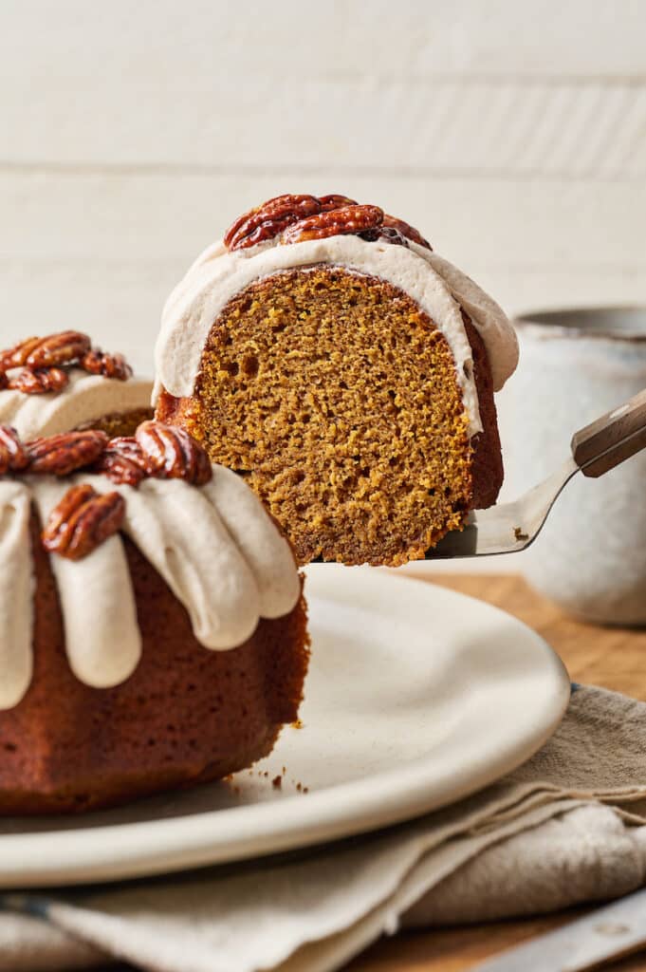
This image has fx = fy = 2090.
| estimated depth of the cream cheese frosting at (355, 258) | 0.520 m. |
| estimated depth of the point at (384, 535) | 0.539 m. |
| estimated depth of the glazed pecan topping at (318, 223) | 0.526 m. |
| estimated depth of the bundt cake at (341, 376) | 0.532 m. |
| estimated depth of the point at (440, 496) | 0.529 m. |
